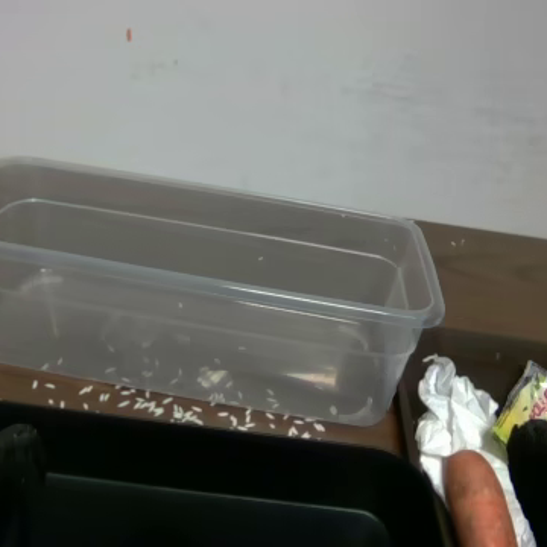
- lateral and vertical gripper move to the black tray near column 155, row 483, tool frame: left by 0.065 m / down by 0.142 m
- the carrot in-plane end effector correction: right by 0.102 m / down by 0.140 m
